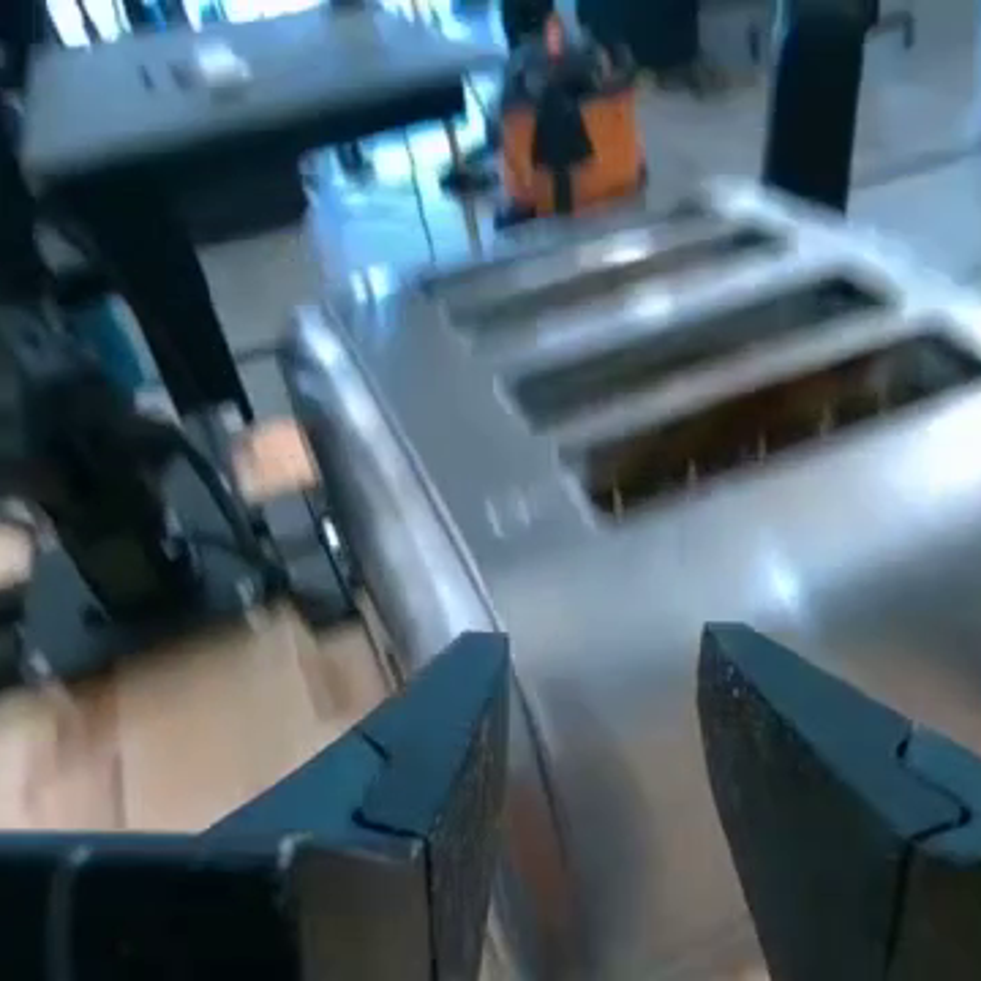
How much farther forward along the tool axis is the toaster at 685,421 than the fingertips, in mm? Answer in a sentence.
The approach depth from the fingertips to the toaster at 685,421 is about 160 mm.
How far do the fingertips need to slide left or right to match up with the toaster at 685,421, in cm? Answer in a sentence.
Measured sideways from the fingers, the position of the toaster at 685,421 is 3.5 cm to the right.
